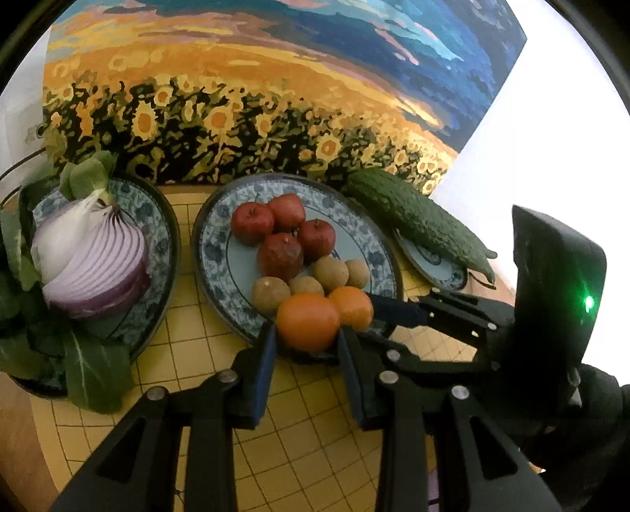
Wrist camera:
First claim: the cut red onion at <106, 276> is nearer the camera than the sunflower painting. Second claim: the sunflower painting is nearer the camera than the cut red onion. Which is true, the second claim or the first claim? Answer: the first claim
If both were identical tools, which would look smaller to this wrist camera, the cut red onion or the sunflower painting? Answer: the sunflower painting
If the arm must approach the sunflower painting from the side without crossing over the orange at <307, 320> in the image, should it come from the left or right? Answer: left
If the cut red onion stays put and the orange at <307, 320> is nudged so they separate, which way is the orange at <307, 320> nudged, left or right, as the camera sees it? Answer: right
In standard image coordinates, where y grows downward, which of the sunflower painting or the orange at <307, 320> has the larger y value? Answer: the orange
